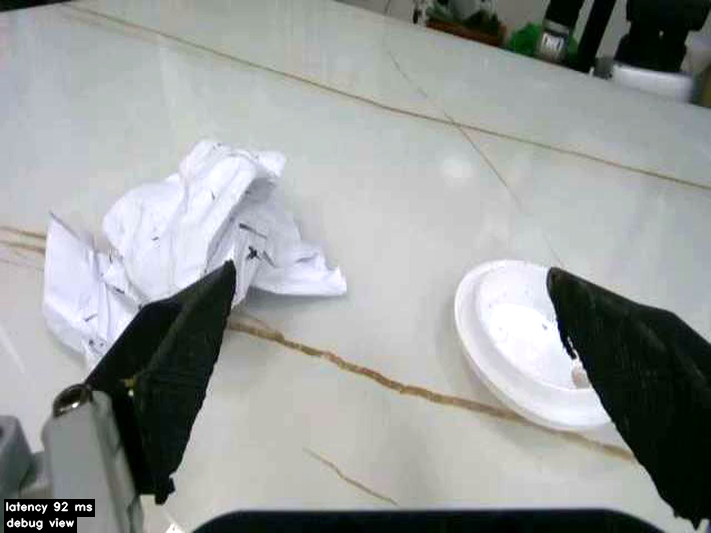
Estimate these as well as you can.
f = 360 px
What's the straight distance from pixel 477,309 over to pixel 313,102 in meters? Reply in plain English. Pixel 477,309 and pixel 313,102 are 0.284 metres apart.
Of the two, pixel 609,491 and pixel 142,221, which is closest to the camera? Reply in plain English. Weighing pixel 609,491 against pixel 142,221 for camera distance, the nearer is pixel 609,491.
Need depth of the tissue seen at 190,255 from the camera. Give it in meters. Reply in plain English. Measured from the camera, the tissue seen at 190,255 is 0.174 metres away.
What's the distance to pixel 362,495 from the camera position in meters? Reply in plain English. The range from the camera to pixel 362,495 is 0.155 metres.
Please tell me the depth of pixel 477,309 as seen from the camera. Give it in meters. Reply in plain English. The camera depth at pixel 477,309 is 0.197 metres.
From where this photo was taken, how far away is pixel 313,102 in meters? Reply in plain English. From where the picture was taken, pixel 313,102 is about 0.405 metres away.
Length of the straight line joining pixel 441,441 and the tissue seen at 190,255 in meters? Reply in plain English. The segment joining pixel 441,441 and the tissue seen at 190,255 has a length of 0.139 metres.
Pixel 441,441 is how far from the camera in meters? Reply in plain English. The distance from the camera to pixel 441,441 is 0.172 metres.
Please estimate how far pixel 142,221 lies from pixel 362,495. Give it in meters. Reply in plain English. Taking depth into account, pixel 142,221 and pixel 362,495 are 0.153 metres apart.
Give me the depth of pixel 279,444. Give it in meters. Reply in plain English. Seen from the camera, pixel 279,444 lies at a depth of 0.167 metres.
